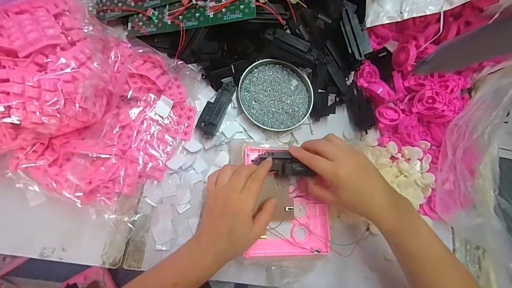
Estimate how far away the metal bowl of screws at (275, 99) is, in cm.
41.1
